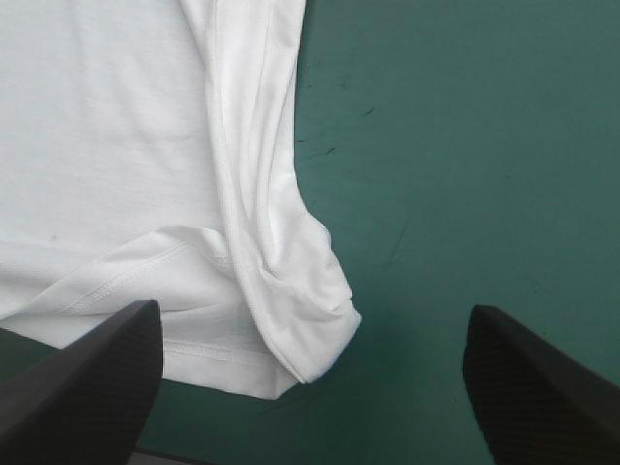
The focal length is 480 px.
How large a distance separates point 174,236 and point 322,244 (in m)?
0.084

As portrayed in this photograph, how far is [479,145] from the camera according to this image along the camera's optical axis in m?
0.270

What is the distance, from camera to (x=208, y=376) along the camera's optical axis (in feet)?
0.869

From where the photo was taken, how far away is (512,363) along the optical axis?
0.324 feet

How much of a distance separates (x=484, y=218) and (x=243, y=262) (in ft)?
0.438

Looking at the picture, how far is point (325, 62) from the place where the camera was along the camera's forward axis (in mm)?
281

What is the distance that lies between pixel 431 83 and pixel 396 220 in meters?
0.084

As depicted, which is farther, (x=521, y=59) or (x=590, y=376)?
(x=521, y=59)

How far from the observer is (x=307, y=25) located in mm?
284

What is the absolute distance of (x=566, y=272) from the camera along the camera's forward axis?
259 millimetres

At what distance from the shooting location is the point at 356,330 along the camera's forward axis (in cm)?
26.2

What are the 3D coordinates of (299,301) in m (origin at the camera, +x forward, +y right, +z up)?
(0.243, -0.005, -0.035)

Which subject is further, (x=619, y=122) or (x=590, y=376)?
(x=619, y=122)

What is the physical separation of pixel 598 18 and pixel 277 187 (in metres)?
0.209

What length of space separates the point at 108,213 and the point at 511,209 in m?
0.227

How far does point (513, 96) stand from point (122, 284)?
24.2cm

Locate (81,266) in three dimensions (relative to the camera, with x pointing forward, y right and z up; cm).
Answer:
(26.7, -12.6, -1.9)

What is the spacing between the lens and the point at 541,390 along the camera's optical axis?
89 mm

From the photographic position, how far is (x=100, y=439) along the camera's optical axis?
0.304 feet

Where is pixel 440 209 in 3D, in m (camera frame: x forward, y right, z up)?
(0.267, 0.072, 0.013)
